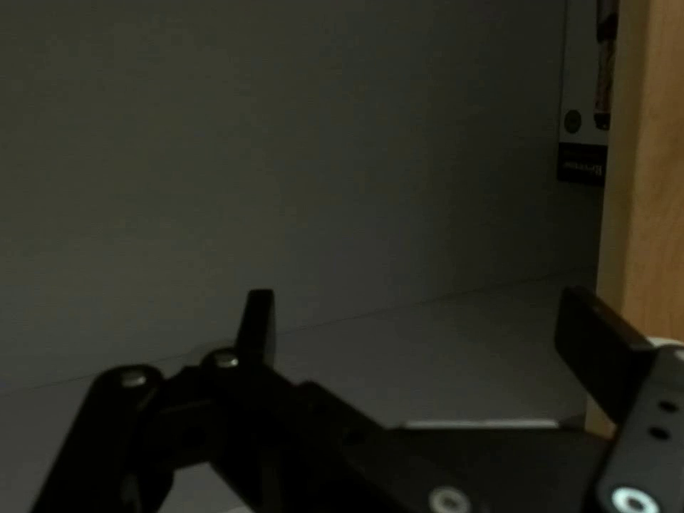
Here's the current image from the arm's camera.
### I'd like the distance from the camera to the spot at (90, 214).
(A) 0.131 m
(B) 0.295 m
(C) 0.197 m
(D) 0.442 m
(D)

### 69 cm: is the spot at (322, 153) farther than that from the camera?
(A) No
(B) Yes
(A)

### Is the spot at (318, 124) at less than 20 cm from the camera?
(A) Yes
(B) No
(B)

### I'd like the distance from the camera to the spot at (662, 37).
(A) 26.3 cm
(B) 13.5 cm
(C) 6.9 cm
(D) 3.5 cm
(A)

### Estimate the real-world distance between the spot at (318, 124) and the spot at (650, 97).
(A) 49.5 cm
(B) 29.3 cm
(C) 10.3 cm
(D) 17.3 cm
(B)

